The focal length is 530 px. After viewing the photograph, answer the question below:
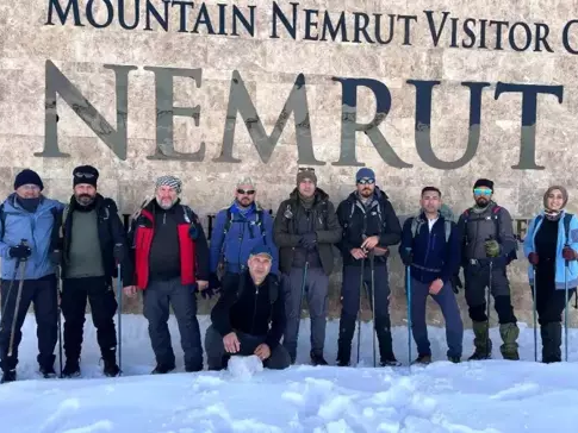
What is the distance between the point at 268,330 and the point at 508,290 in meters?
2.66

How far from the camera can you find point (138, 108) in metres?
6.39

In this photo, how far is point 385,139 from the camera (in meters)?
6.62

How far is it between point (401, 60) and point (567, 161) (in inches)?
101

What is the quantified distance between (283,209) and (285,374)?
1.81 m

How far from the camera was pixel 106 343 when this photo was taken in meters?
5.46

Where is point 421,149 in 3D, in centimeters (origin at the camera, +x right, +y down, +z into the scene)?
(167, -85, 666)

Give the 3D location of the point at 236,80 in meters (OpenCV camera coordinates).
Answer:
(-0.63, -1.64, 6.46)

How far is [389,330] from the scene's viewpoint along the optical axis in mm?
5743

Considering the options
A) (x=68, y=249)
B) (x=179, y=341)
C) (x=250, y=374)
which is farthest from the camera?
(x=179, y=341)

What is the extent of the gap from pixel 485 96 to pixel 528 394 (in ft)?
13.3

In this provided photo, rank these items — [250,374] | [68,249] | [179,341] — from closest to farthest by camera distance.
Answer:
[250,374] → [68,249] → [179,341]

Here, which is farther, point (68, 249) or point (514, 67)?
point (514, 67)

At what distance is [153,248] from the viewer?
17.2 feet

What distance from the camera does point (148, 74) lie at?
638 cm

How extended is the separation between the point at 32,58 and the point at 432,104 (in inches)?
188

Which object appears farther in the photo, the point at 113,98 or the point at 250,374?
the point at 113,98

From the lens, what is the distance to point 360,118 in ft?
21.6

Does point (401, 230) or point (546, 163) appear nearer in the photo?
point (401, 230)

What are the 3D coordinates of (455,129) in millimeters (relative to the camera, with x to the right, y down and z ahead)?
(2118, -1111, 6675)

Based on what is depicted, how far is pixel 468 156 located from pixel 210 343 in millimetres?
3971

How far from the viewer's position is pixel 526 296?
6815 millimetres

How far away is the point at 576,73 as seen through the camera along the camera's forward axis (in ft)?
22.1
